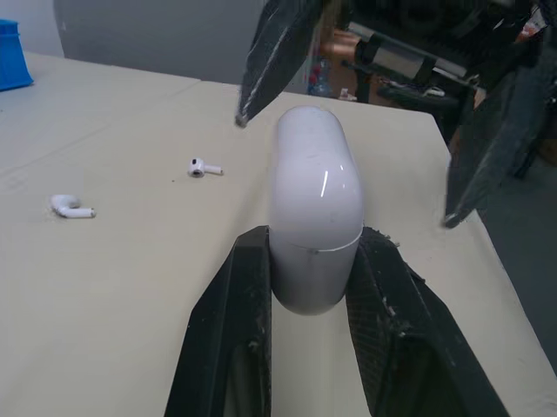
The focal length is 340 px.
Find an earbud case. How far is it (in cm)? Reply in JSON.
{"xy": [313, 200], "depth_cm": 6.8}
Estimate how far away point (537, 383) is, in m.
0.162
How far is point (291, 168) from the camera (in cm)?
7.2
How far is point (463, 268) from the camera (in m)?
0.227
